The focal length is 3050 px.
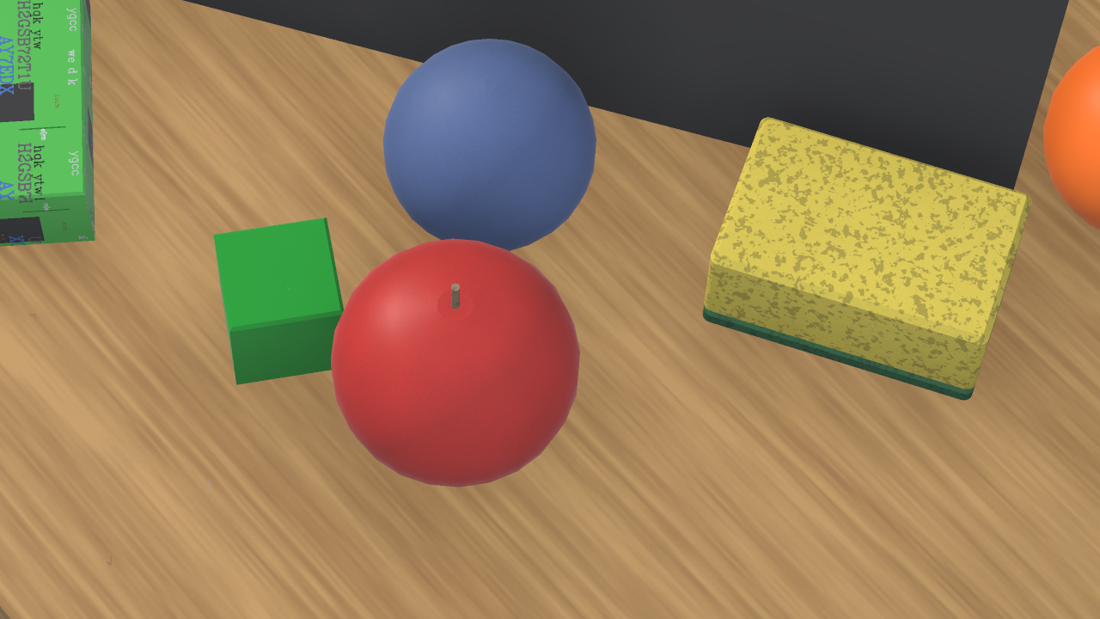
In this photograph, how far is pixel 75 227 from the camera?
38.00 inches

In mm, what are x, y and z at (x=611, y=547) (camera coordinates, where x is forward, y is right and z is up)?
(924, 19, -72)

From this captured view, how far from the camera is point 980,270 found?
93.2 centimetres

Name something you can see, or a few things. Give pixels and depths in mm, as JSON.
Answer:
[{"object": "sponge", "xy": [864, 257], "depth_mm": 933}, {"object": "ball", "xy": [490, 144], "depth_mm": 923}]

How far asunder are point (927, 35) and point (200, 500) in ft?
0.86

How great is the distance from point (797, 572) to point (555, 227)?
5.16 inches

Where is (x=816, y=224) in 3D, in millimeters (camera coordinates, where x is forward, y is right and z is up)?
(939, 82, 26)

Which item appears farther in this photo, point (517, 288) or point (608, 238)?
point (608, 238)

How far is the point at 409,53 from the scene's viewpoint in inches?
39.74

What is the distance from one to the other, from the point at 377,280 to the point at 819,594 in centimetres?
16.3

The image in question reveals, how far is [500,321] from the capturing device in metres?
0.89

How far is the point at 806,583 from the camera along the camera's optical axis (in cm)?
92.0

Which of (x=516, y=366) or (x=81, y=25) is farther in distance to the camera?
(x=81, y=25)

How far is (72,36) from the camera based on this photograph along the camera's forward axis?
3.210 feet

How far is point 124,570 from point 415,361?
4.51 inches

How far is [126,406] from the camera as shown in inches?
37.17

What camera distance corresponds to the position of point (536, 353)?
0.89 meters
